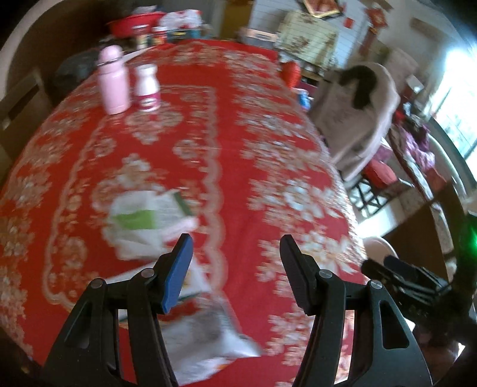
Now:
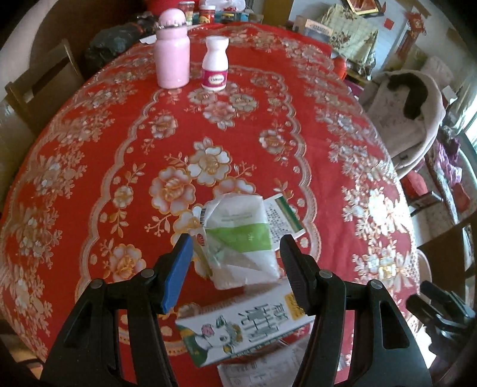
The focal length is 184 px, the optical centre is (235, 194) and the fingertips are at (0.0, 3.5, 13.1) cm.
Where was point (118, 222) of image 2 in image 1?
[70, 221]
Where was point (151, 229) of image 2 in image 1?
[91, 224]
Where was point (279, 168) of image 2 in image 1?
[188, 170]
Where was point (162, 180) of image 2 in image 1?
[99, 188]
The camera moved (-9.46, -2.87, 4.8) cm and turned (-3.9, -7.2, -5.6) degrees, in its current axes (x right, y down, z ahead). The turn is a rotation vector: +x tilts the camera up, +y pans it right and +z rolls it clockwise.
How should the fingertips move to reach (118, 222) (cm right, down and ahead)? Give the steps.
Match in image 1: (70, 221)
Lens distortion: large, but it mostly cancels out here
With the camera's turn undone = (70, 221) rotated by (3.9, 7.2, 5.6) degrees = (107, 193)
Shift in y = 193 − 222 = -29 px
Pixels from centre = 193 − 194 = -1 px
Depth = (focal length × move down − pixels from centre × move ahead) / shift = (184 × (-2.87) − (-1) × 4.8) / (-29) = (-528.08 − (-4.8)) / (-29) = -523.28 / (-29) = 18.0 cm
Right of the camera ≈ -13.6 cm
Down from the camera ≈ 3.2 cm
Offset = (right, down, depth) − fingertips = (-13.6, 3.2, 18.0) − (0.0, 3.5, 13.1) = (-13.6, -0.3, 4.9) cm
Between the fingers? no
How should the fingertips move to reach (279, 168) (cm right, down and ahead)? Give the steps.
Match in image 1: (188, 170)
Lens distortion: small
With the camera's turn undone = (188, 170) rotated by (3.9, 7.2, 5.6) degrees = (215, 155)
Shift in x = 215 − 279 = -64 px
Pixels from centre = 215 − 235 = -20 px
Depth = (focal length × move right − pixels from centre × move ahead) / shift = (184 × (-9.46) − (-20) × 4.8) / (-64) = (-1740.64 − (-96)) / (-64) = -1644.64 / (-64) = 25.7 cm
Right of the camera ≈ 6.3 cm
Down from the camera ≈ -3.8 cm
Offset = (right, down, depth) − fingertips = (6.3, -3.8, 25.7) − (0.0, 3.5, 13.1) = (6.3, -7.3, 12.6) cm
Between the fingers? no
